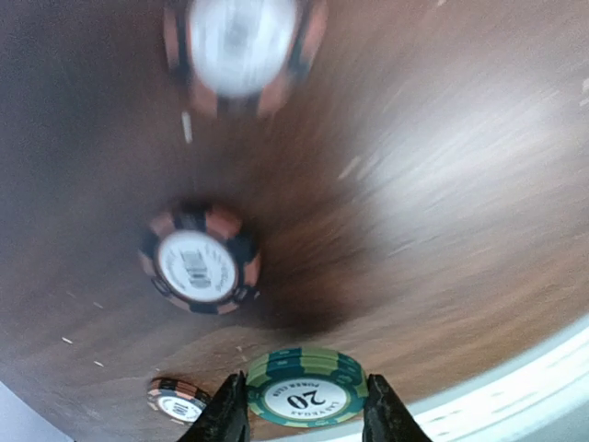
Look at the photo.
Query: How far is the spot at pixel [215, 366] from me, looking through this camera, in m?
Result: 0.130
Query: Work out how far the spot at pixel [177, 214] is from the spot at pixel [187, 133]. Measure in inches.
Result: 0.9
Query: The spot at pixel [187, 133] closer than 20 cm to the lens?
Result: yes
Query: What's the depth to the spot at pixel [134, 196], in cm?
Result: 9.1
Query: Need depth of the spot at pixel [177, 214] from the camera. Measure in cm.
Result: 8.8
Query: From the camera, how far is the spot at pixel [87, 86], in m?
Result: 0.074
